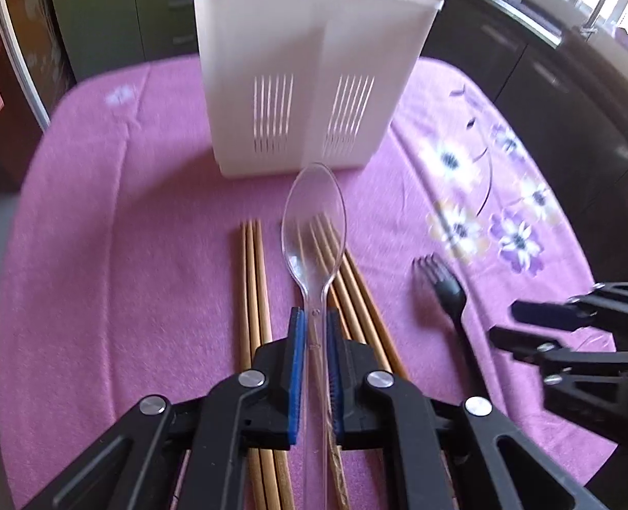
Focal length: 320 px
<question>Tell me the distance from the viewpoint to point (186, 417). Measure in cm. A rough figure will do.</question>
<answer>Around 7 cm</answer>
<question>ok so point (217, 230) and point (434, 108), which one is further away from the camera in this shot</question>
<answer>Point (434, 108)</answer>
<question>Tell me the distance between point (434, 108) and point (582, 212). Measure in cm. A rough figure will do.</question>
<answer>Around 62 cm</answer>
<question>How far away does point (394, 175) sit from the point where this was shot? Measure in cm. A rough figure will do.</question>
<answer>Around 27 cm</answer>
<question>Tell me the distance between the camera and point (582, 212). Measure in cm. A rough figure will do.</question>
<answer>Around 60 cm</answer>
<question>How far does the camera sit from point (350, 310)? Measure in cm. A rough figure will do.</question>
<answer>Around 20 cm</answer>
<question>How far away does point (388, 389) sit from the point where this was shot? Measure in cm. A rough figure will do.</question>
<answer>Around 7 cm</answer>
